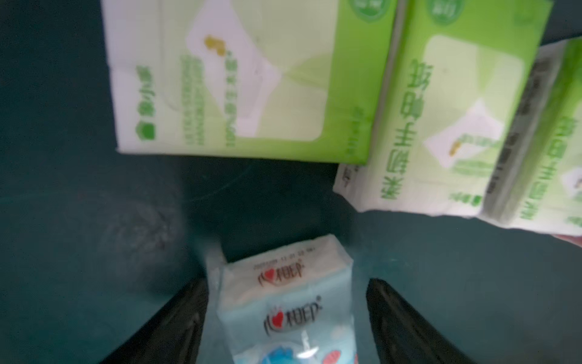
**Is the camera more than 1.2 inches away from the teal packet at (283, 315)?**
Yes

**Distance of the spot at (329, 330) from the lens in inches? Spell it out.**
Three inches

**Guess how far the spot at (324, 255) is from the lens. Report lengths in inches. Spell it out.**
Three inches

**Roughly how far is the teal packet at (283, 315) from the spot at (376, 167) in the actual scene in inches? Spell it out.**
Two inches

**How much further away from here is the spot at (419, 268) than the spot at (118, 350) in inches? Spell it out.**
Two inches

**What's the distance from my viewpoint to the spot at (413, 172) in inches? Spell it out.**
Three inches

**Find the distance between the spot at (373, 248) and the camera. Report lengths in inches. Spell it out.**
Four inches

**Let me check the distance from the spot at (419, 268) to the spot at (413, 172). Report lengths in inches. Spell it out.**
Three inches

